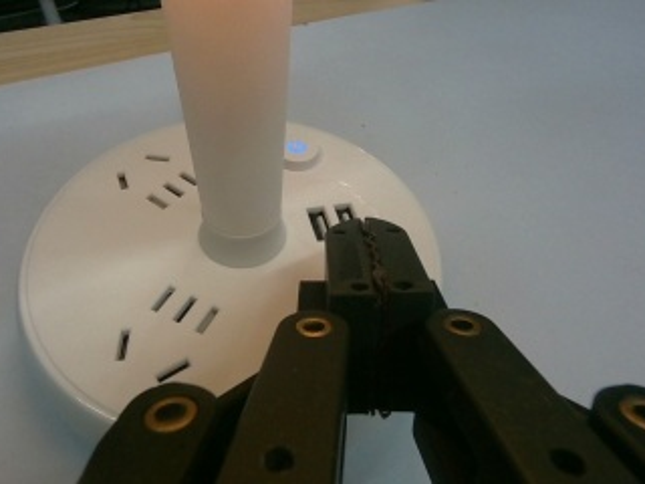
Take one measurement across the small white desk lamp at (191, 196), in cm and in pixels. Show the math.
Real size ~ 10.2 cm
Opposite edges: (20, 287), (317, 131)
Apparent size = sqrt((317 - 20)**2 + (287 - 131)**2) = 335 px
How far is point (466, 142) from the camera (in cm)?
21.3
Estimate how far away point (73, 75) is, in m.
0.219
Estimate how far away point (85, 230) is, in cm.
12.1
